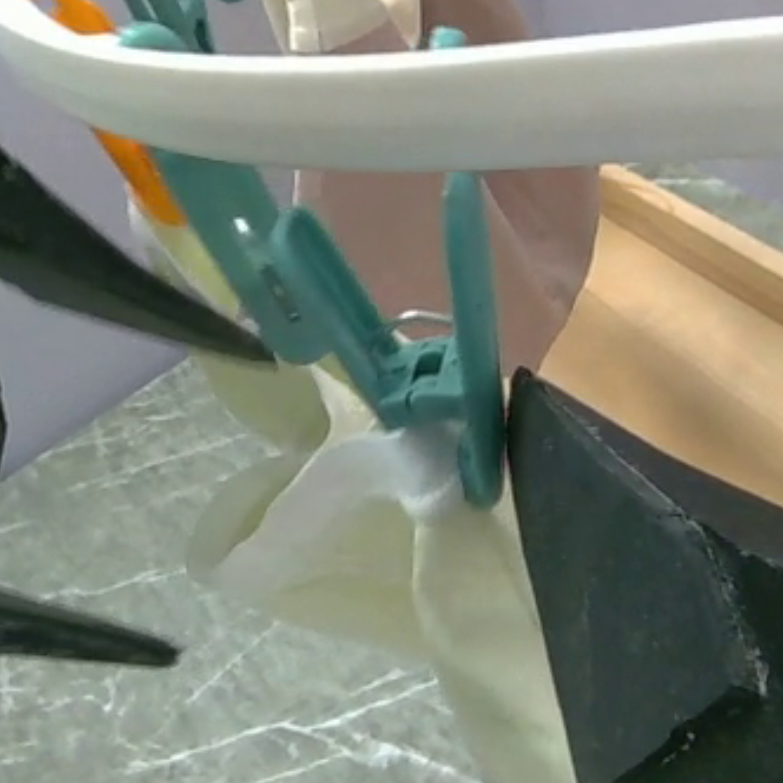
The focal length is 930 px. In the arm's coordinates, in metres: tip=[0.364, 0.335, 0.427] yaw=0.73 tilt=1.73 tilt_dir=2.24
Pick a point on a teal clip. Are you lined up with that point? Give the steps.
Teal clip: at (420, 357)
Going straight down, the gripper lands: below the image
Error right in the image ≈ 0.026 m
Error up in the image ≈ 0.008 m
Image right, in the arm's axes = (cos(yaw), sin(yaw)) = (cos(0.73), sin(0.73)) = (0.745, 0.667)
Image up, in the arm's axes = (-sin(yaw), cos(yaw)) = (-0.667, 0.745)
Move = error right * image right + error up * image up = 0.026 * (0.745, 0.667) + 0.008 * (-0.667, 0.745) = (0.014, 0.023) m
Goal = tip + move = (0.364, 0.335) + (0.014, 0.023) = (0.378, 0.358) m
Length of the move = sqrt(0.014^2 + 0.023^2) = 0.027 m
Lined up (within 0.02 m)? 0.027 >= 0.02, so no
